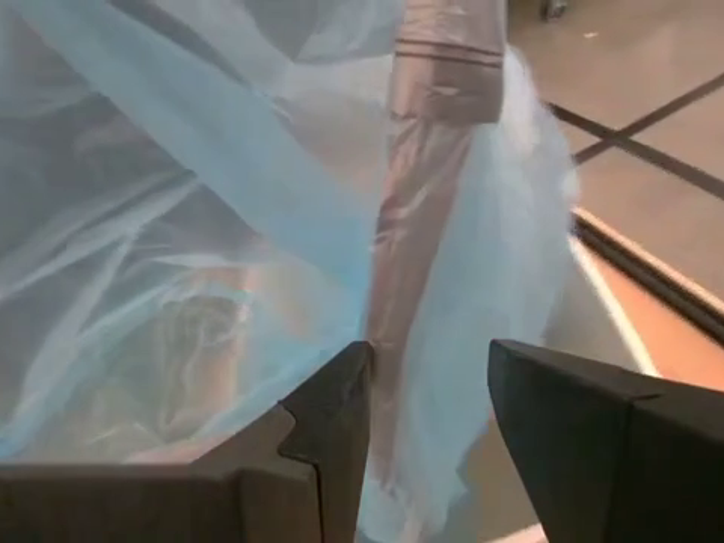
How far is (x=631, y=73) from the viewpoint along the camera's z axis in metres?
2.176

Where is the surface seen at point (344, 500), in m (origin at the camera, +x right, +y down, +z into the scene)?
(-0.003, 0.037, 0.079)

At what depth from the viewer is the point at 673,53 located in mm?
2171

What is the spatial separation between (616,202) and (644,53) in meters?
1.079

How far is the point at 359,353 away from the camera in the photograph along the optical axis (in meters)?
0.098

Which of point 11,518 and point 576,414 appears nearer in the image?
point 11,518

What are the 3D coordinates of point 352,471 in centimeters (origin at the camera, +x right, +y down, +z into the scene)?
(-0.2, 3.5, 8.5)

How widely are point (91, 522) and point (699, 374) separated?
0.530 m

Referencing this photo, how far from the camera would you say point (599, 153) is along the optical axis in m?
1.895

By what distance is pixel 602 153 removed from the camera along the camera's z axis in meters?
1.892

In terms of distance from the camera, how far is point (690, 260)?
139.6 centimetres

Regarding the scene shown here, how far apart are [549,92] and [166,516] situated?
2598mm

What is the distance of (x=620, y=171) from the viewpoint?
1.781 meters

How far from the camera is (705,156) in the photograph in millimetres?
1677

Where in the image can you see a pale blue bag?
(169,227)

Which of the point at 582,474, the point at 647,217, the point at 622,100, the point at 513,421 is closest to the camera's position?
the point at 582,474

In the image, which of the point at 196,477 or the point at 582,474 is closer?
the point at 196,477

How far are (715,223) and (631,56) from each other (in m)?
1.215
